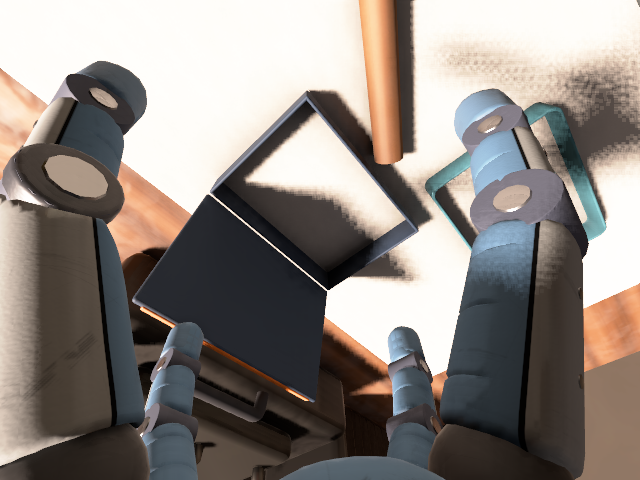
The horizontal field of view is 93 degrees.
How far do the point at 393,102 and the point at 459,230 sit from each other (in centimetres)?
18.3

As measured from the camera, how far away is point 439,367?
0.524m

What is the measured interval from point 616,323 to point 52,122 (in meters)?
0.690

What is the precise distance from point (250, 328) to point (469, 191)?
0.888 feet

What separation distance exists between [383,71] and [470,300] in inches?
9.37

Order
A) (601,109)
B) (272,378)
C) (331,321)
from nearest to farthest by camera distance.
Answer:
(272,378) < (601,109) < (331,321)

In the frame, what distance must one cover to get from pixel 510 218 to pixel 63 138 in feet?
0.303

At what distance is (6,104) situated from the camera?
0.278m

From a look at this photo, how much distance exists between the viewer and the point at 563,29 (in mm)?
253

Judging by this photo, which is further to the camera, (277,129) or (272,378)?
(277,129)

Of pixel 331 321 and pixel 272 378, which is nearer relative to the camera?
pixel 272 378

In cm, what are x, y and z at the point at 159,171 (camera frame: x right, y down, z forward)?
(-16.5, -7.1, 31.2)

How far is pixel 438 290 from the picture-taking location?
0.420 m

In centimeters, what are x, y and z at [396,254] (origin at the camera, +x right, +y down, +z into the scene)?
(9.7, 1.8, 38.2)

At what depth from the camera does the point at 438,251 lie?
0.381 m

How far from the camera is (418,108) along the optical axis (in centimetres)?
28.4

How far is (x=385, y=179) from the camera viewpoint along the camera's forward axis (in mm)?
324

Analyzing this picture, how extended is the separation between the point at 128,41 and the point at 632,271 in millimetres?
637

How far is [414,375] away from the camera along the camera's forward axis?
0.141 meters

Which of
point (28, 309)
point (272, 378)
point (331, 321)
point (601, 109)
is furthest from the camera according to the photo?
point (331, 321)

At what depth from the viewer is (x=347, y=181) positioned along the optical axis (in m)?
0.324

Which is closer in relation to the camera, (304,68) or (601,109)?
(304,68)

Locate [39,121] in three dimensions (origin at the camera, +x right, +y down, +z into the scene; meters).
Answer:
(-0.062, -0.026, 0.066)
